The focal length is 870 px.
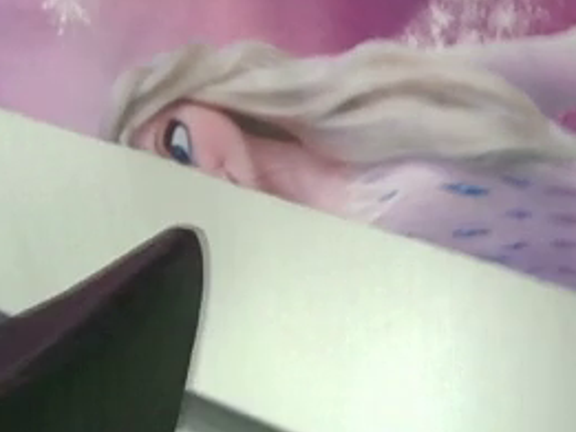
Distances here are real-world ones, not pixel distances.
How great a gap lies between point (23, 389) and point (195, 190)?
0.30 metres

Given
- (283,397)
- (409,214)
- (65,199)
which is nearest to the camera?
(409,214)

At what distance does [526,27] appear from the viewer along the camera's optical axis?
0.844ft

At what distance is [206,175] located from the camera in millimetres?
378

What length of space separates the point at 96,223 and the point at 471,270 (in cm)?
20.4

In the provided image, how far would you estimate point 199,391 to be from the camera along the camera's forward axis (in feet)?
1.50

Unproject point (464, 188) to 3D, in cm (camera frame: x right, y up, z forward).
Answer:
(6.1, 0.9, 29.5)

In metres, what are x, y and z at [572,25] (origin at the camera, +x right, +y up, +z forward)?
(0.085, 0.057, 0.247)

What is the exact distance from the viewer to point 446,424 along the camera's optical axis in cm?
36.4

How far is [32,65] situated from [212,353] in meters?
0.16

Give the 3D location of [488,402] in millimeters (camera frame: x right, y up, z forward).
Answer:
(80, -74, 343)

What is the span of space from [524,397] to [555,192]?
0.311 feet

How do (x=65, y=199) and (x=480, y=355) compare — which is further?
(x=65, y=199)

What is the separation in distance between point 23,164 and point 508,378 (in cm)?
26.4

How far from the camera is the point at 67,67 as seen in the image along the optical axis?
1.290 ft

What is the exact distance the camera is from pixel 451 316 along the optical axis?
333mm

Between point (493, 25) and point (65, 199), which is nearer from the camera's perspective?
point (493, 25)

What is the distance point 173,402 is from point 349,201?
0.20m

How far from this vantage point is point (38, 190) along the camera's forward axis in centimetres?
45.8

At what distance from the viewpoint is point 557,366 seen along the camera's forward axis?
31.4cm

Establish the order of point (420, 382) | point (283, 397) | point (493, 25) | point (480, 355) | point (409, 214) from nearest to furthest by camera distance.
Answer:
point (493, 25)
point (409, 214)
point (480, 355)
point (420, 382)
point (283, 397)

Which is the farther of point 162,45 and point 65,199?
point 65,199

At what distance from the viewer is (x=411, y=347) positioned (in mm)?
355
